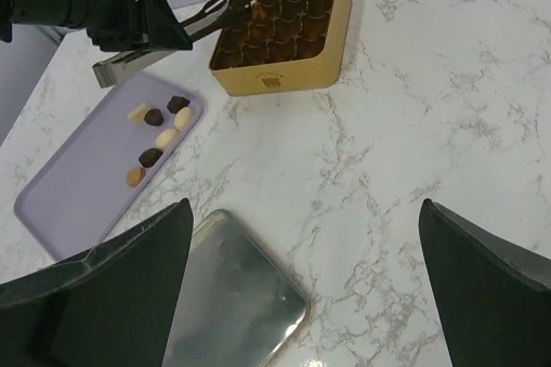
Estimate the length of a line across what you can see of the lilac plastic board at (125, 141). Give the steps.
Actual span ≈ 30.9 cm
Edge pixels: (39, 241), (174, 86)
Span in pixels = sqrt((174 - 39)^2 + (241 - 86)^2) = 206 px
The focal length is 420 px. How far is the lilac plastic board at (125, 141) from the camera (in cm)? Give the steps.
Depth = focal length * actual span / span in pixels = 420 * 30.9 / 206 = 63.0 cm
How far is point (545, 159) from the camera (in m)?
0.426
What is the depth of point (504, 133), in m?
0.456
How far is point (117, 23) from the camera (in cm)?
43.7
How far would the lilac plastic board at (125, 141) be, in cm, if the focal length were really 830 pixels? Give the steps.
Depth = focal length * actual span / span in pixels = 830 * 30.9 / 206 = 124.5 cm
